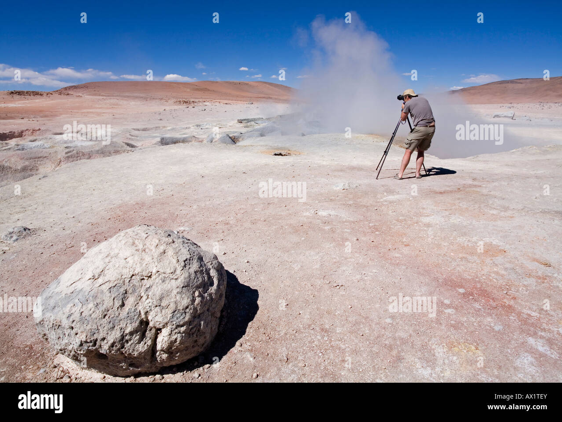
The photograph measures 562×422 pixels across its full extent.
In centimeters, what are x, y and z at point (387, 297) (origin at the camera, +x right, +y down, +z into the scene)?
(95, 77, 303)

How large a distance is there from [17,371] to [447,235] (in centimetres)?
434

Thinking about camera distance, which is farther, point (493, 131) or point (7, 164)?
point (493, 131)

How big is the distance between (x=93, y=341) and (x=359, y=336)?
6.27 feet

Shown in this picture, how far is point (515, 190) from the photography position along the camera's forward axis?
5440 millimetres

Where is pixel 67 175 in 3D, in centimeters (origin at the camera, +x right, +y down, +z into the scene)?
(-489, -80, 779)

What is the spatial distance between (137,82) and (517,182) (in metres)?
85.0

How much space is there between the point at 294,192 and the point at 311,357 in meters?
3.82

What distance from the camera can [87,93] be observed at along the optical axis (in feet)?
178

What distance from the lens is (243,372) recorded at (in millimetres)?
2460

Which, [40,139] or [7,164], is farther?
[40,139]

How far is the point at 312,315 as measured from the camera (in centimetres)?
291

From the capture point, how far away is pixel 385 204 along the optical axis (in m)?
5.22

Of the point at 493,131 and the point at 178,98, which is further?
the point at 178,98

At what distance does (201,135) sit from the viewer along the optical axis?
577 inches

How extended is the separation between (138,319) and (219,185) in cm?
455

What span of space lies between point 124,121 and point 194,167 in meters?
16.2

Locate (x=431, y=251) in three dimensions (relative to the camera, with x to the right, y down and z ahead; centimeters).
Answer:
(167, 45, 375)

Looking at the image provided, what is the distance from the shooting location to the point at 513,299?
2885mm

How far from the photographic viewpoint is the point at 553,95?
5243 cm

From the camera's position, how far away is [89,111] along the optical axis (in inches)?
1133
